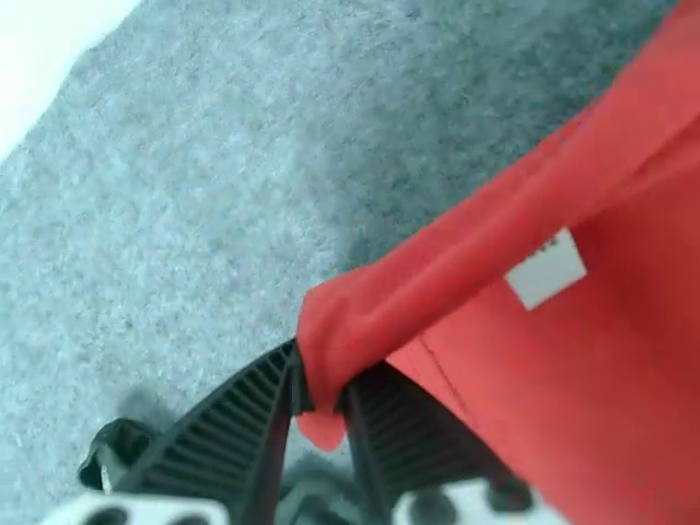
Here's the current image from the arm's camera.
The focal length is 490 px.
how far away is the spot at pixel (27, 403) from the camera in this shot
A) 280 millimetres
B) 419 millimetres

A) 280 millimetres

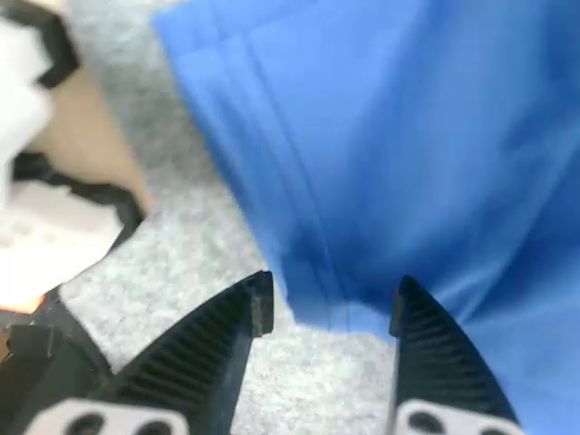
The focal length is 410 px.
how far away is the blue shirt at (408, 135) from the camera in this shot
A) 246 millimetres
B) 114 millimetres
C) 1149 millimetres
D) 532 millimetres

B) 114 millimetres

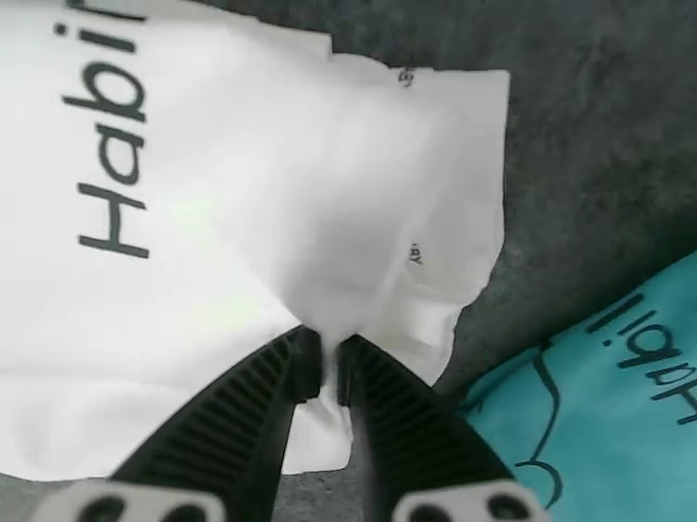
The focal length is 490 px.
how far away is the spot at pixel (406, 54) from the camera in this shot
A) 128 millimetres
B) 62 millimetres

A) 128 millimetres

